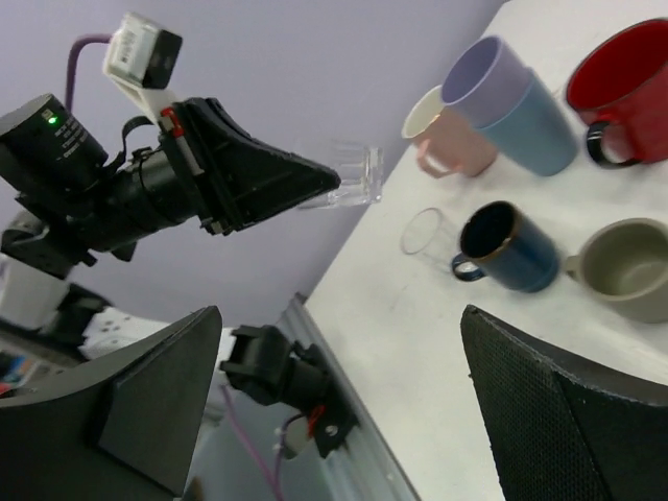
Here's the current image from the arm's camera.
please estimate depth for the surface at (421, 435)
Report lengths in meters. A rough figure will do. 0.42 meters
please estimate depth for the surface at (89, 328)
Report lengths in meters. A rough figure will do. 0.49 meters
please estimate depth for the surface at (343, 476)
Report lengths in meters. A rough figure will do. 0.47 meters
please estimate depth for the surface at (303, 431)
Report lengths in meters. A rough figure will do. 0.58 meters
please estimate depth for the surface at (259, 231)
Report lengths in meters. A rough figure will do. 0.79 meters
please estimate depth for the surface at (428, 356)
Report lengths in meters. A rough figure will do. 0.47 meters
